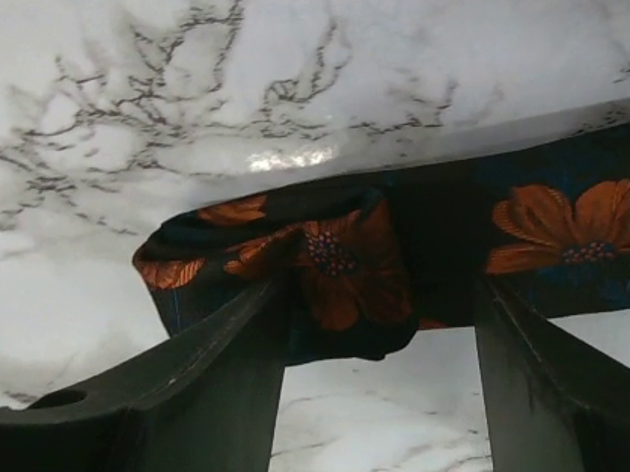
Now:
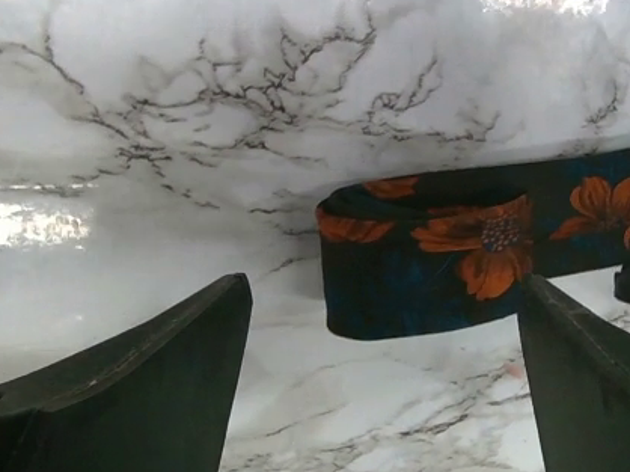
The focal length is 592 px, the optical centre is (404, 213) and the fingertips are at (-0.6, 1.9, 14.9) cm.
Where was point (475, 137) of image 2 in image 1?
[424, 123]
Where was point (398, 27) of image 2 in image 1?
out of view
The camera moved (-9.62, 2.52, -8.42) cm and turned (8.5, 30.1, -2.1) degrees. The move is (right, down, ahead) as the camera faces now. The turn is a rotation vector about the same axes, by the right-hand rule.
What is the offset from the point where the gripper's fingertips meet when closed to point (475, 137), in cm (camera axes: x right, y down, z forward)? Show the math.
Match in image 1: (424, 123)
Lens distortion: small
Corrected for the turn = (424, 123) rotated by (-8.5, -30.1, 2.1) degrees = (91, 202)
Shift in x = 91 − 475 = -384 px
Pixels from centre = 91 − 404 = -313 px
Depth = (focal length × move right − pixels from centre × move ahead) ÷ shift = (592 × (-9.62) − (-313) × (-8.42)) ÷ (-384) = (-5695.04 − 2635.46) ÷ (-384) = -8330.5 ÷ (-384) = 21.7 cm
Right of the camera = (x − centre x) × depth ÷ focal length = (475 − 404) × 21.7 ÷ 592 = 2.6 cm
Down from the camera = (y − centre y) × depth ÷ focal length = (137 − 213) × 21.7 ÷ 592 = -2.8 cm
Offset = (right, down, depth) − fingertips = (2.6, -2.8, 21.7) − (-0.6, 1.9, 14.9) = (3.2, -4.7, 6.8) cm
Between the fingers? no
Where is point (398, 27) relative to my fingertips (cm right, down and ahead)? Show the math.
Match in image 1: out of view, so can't triangulate
Depth by eye ≈ 19.6 cm
Right of the camera = (x − centre x) × depth ÷ focal length = (398 − 404) × 19.6 ÷ 592 = -0.2 cm
Down from the camera = (y − centre y) × depth ÷ focal length = (27 − 213) × 19.6 ÷ 592 = -6.2 cm
Offset = (right, down, depth) − fingertips = (-0.2, -6.2, 19.6) − (-0.6, 1.9, 14.9) = (0.4, -8.1, 4.7) cm
Between the fingers? no
